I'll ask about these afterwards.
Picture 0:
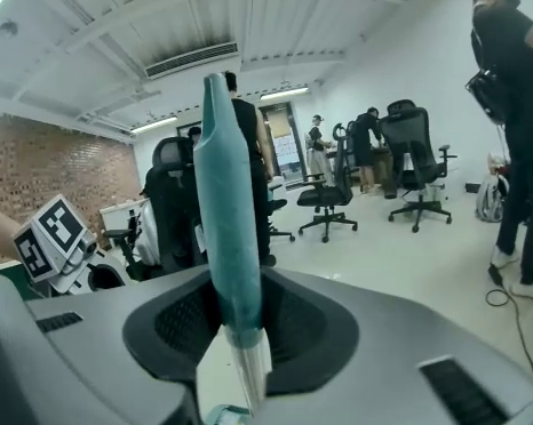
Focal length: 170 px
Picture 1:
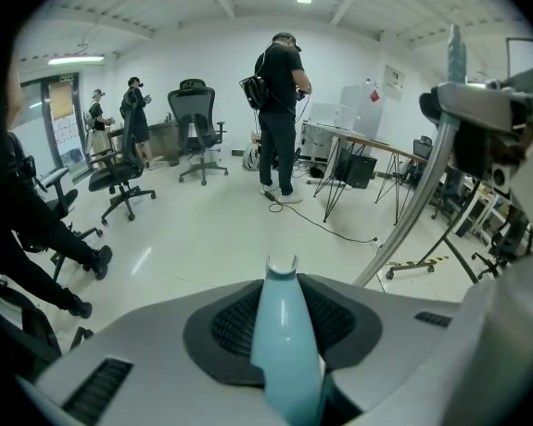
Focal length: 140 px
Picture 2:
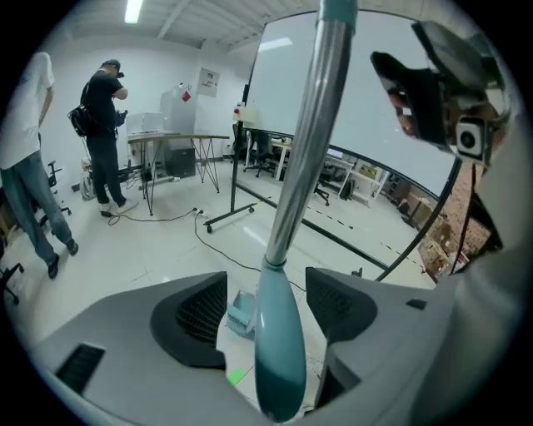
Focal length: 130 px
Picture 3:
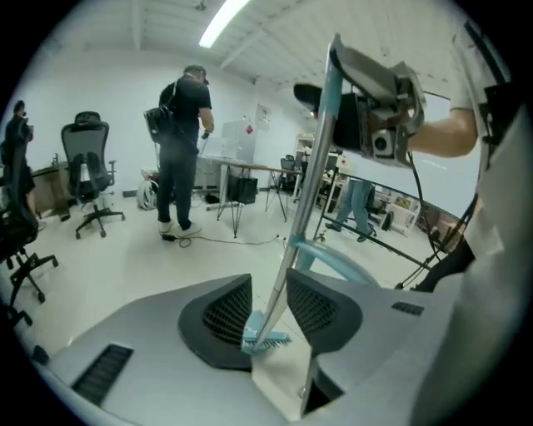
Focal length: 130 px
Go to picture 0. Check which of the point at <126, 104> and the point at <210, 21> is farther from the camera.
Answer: The point at <126, 104>, by depth.
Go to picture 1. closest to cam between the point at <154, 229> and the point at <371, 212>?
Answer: Pretty sure it's the point at <154, 229>.
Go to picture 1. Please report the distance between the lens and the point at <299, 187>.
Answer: The point at <299, 187> sits about 1.67 m away.
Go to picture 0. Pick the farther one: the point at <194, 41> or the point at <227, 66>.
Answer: The point at <227, 66> lies farther out.
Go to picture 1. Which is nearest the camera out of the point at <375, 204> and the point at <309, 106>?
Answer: The point at <375, 204> is the nearer one.
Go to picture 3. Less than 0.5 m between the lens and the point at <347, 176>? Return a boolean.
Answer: false
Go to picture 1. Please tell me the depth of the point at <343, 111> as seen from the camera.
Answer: Depth: 1.11 m.
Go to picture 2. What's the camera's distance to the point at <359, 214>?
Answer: It's about 2.01 m away.
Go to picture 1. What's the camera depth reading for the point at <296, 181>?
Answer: Depth: 1.82 m.
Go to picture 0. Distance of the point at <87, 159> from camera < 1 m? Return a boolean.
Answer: false
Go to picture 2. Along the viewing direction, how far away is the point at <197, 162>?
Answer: 2.52 m or so.
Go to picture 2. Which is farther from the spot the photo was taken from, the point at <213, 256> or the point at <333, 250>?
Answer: The point at <333, 250> is further away.
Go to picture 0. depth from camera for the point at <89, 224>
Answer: 2.13 m, roughly.
